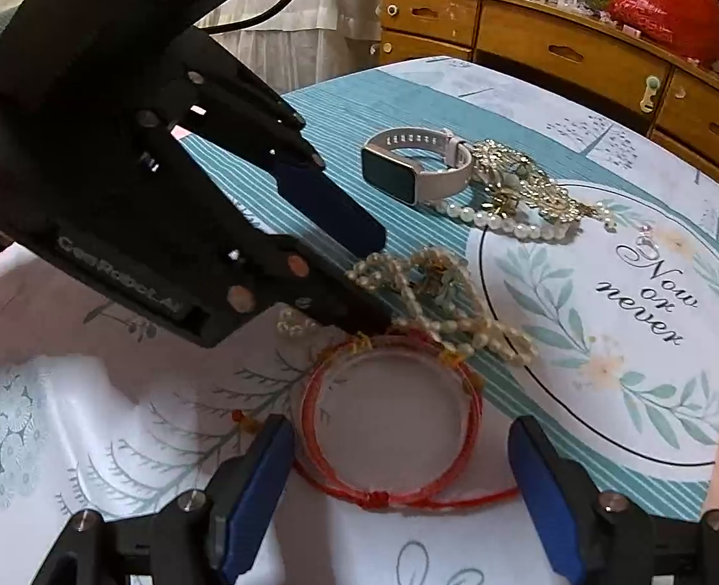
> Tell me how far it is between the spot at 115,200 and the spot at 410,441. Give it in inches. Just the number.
4.4
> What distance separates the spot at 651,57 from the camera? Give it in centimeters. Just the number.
56.6
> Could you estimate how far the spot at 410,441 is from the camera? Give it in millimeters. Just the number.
125
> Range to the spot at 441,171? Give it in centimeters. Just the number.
19.3
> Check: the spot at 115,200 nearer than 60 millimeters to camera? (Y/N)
N.
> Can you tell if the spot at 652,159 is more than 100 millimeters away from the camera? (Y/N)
Y.
